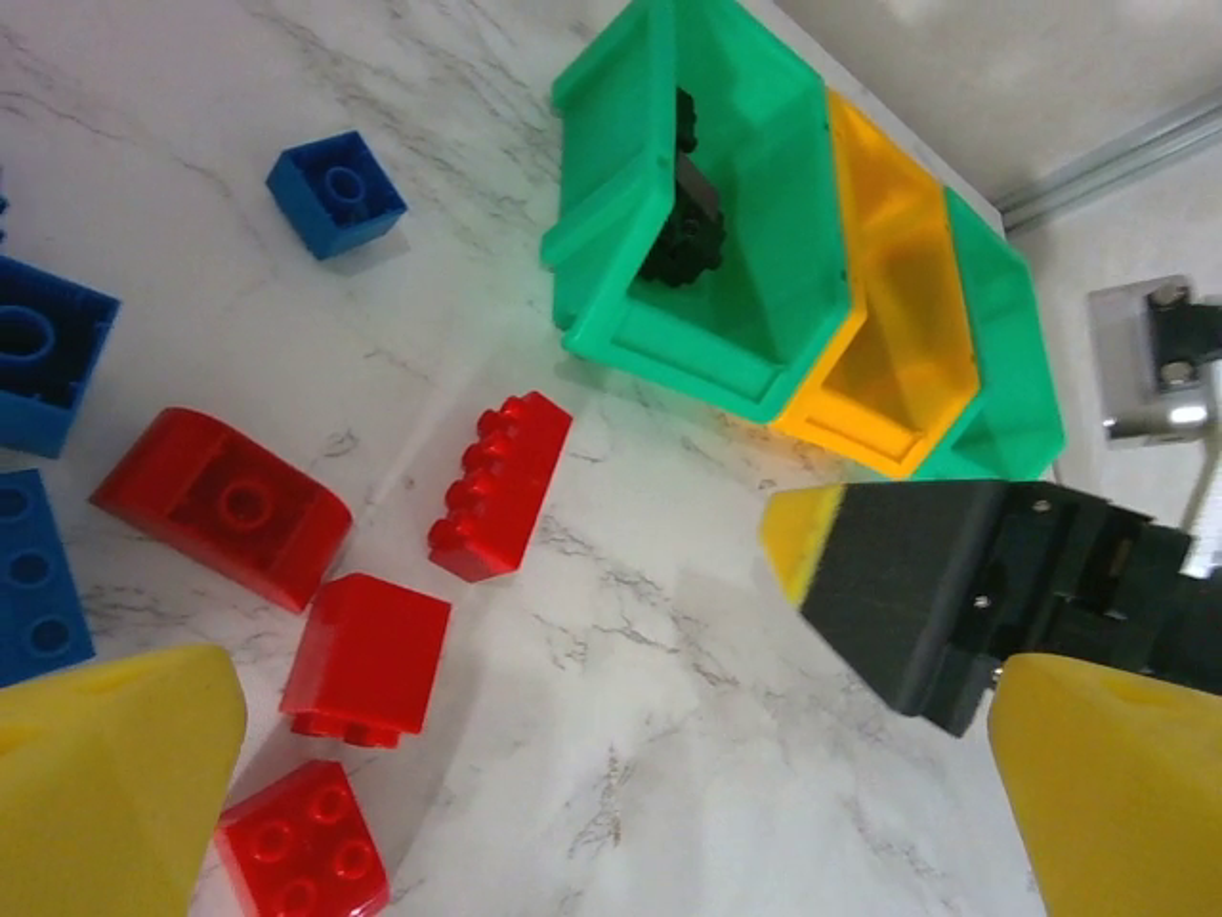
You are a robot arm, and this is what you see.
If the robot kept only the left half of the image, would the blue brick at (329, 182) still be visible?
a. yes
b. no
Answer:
a
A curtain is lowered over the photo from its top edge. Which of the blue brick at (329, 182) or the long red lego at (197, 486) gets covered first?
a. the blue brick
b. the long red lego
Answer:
a
